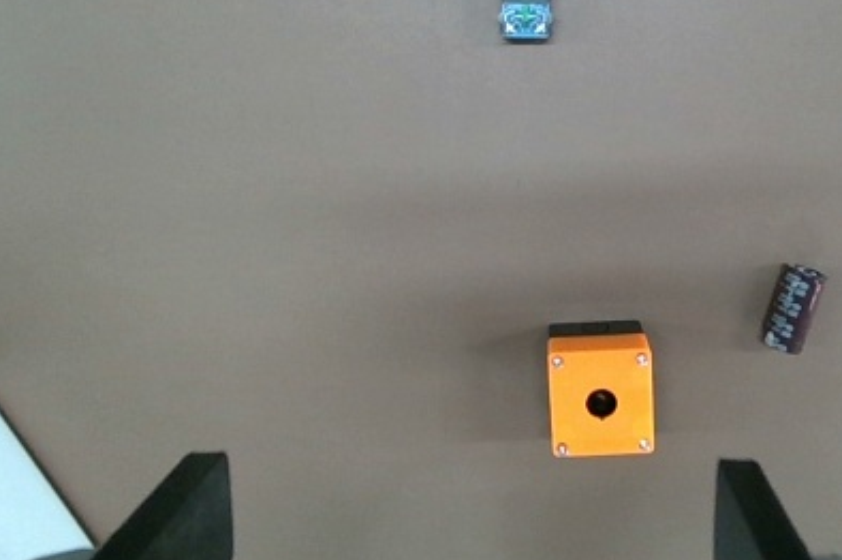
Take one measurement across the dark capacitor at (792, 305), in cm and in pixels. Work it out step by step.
Real size ≈ 6.3 cm
Opposite edges: (778, 349), (805, 268)
Apparent size = √((805 − 778)² + (349 − 268)²) = 85 px
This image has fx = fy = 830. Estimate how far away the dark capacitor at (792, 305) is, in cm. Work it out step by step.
Depth = focal length × real size / apparent size = 830 × 6.3 / 85 = 61.5 cm
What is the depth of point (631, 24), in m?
0.60
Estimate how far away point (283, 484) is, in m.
0.66
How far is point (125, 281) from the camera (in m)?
0.64
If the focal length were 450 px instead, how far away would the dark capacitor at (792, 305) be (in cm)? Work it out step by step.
Depth = focal length × real size / apparent size = 450 × 6.3 / 85 = 33.4 cm
